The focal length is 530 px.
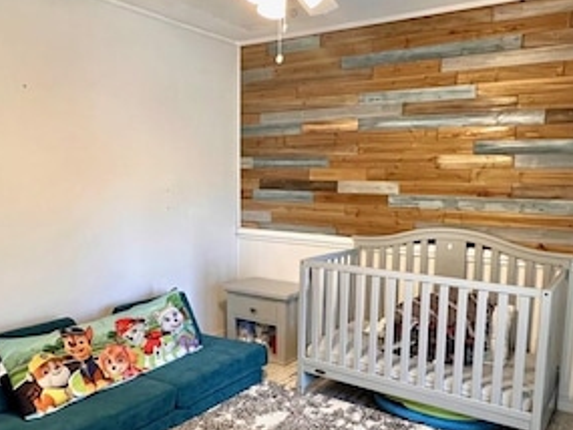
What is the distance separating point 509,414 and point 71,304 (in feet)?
8.40

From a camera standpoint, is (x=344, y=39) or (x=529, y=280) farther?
(x=344, y=39)

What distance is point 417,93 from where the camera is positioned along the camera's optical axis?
351 centimetres

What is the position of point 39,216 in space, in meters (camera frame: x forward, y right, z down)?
(3.04, -1.41, 0.02)

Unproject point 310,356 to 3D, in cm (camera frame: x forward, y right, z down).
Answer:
(321, 15, 89)

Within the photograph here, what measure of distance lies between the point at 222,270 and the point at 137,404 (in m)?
1.86

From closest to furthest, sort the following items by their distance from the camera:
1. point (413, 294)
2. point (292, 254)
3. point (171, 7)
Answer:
point (413, 294) → point (171, 7) → point (292, 254)

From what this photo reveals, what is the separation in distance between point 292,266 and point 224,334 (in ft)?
2.81

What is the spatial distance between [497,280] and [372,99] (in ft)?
4.83

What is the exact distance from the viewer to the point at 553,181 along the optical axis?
3055mm

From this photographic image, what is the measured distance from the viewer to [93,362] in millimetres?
2751

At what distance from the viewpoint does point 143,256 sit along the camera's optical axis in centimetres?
368

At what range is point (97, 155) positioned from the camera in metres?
3.33

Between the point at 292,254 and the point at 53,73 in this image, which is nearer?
the point at 53,73

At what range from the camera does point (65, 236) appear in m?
3.18

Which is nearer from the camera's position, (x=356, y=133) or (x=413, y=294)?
(x=413, y=294)

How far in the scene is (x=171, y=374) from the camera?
2.91 meters

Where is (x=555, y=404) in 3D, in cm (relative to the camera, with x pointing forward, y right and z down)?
(304, 160, 113)

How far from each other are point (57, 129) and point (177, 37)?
1187 millimetres

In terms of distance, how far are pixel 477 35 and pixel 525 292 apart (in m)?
1.67

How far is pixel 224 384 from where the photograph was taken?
10.1 feet

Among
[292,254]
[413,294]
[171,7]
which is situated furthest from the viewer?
[292,254]

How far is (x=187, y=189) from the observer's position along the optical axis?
399 centimetres
